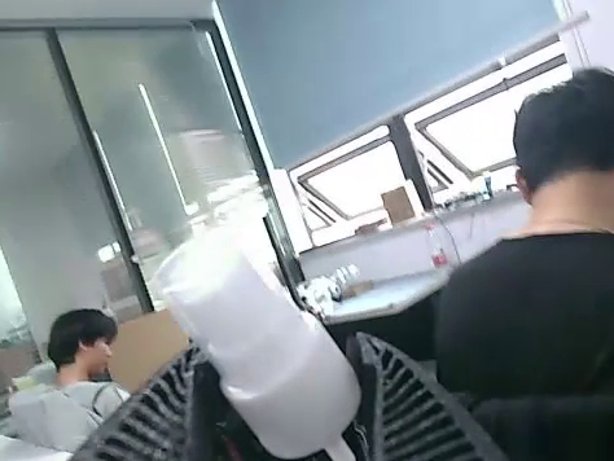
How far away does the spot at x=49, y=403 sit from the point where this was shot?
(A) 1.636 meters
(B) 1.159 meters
A
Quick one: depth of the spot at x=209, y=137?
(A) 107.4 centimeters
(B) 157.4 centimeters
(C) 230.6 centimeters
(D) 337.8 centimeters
D
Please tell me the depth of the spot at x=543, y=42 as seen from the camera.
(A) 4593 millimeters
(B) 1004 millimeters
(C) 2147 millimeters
C
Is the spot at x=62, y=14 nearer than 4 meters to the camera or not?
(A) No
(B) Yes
B
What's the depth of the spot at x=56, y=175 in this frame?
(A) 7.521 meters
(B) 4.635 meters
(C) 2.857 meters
C
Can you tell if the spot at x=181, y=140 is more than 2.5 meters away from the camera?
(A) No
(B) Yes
B
